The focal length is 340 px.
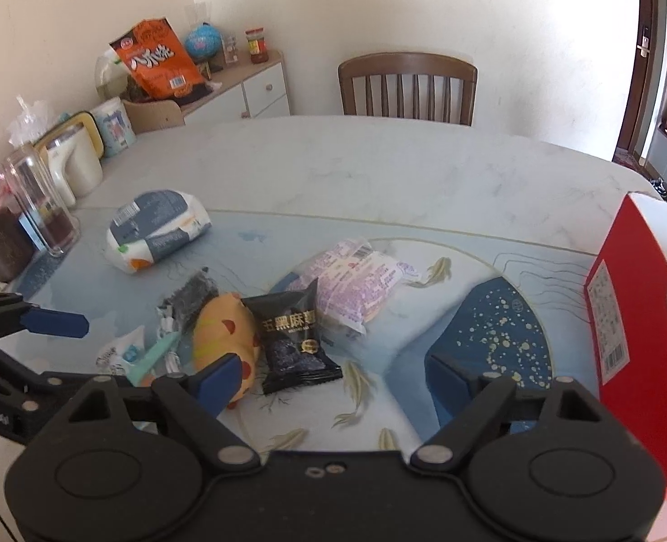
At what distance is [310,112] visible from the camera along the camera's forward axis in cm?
122.1

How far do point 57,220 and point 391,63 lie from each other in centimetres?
100.4

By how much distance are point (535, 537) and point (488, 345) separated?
223 mm

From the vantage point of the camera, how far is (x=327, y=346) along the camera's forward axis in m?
0.252

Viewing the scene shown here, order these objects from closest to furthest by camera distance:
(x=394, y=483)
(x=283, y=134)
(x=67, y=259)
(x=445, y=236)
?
(x=394, y=483)
(x=445, y=236)
(x=67, y=259)
(x=283, y=134)

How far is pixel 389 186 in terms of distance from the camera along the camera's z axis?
39.6 cm

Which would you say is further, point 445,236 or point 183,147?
point 183,147

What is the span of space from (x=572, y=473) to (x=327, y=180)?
0.409 metres

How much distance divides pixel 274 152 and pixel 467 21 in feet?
2.878

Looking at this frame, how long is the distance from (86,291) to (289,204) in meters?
0.274

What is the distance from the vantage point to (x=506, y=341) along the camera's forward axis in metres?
0.235

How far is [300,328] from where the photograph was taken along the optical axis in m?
0.219

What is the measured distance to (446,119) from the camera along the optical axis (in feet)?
3.428

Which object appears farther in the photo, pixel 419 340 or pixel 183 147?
pixel 183 147

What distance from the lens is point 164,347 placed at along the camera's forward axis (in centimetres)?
23.8

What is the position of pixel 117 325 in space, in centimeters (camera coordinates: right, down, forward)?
(-21.7, 5.3, 28.6)

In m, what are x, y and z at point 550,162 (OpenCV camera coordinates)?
(0.331, -0.169, 0.420)

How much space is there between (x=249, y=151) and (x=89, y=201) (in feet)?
1.063

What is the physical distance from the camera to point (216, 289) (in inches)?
11.01

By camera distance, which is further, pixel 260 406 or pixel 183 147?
pixel 183 147

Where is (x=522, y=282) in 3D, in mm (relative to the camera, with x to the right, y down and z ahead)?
(171, 10, 272)

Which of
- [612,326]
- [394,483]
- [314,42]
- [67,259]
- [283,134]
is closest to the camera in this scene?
[394,483]

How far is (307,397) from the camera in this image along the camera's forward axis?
0.223 metres
